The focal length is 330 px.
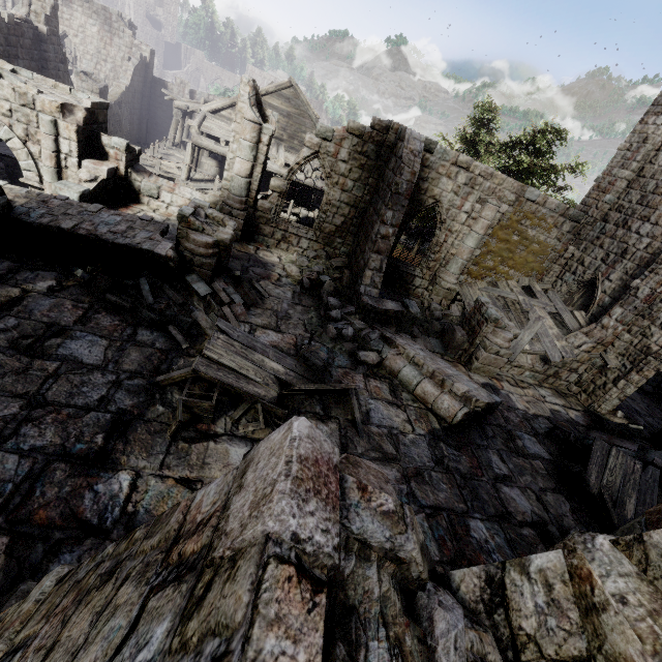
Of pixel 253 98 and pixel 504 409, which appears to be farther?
pixel 253 98

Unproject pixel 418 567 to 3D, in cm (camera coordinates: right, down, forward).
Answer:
(39, 104, 146)

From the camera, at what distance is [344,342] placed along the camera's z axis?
9969mm

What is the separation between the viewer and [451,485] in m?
7.16

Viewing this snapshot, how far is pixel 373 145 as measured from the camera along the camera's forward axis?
1259 cm

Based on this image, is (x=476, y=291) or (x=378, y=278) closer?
(x=378, y=278)

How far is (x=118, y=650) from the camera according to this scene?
1083mm

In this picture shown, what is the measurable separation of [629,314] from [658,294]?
100cm

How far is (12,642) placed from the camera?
1754 millimetres

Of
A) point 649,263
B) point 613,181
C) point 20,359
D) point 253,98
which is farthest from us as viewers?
point 613,181

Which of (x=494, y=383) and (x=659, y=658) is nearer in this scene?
(x=659, y=658)

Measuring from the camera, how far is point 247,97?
440 inches

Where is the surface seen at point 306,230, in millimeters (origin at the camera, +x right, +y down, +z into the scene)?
(-1059, -4394, 14422)

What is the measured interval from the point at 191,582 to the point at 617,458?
37.9 ft

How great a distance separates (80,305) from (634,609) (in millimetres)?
9416

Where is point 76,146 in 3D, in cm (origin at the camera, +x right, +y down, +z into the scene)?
(-849, -614, 1102)

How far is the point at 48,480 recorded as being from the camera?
4.54 meters

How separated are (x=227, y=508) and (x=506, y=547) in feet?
23.9

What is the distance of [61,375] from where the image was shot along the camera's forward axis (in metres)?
5.90

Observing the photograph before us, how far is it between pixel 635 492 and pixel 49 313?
14.3 metres

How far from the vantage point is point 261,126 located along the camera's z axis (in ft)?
38.5

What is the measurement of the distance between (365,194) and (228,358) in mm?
9669

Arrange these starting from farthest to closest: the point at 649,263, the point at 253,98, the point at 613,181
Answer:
the point at 613,181
the point at 649,263
the point at 253,98
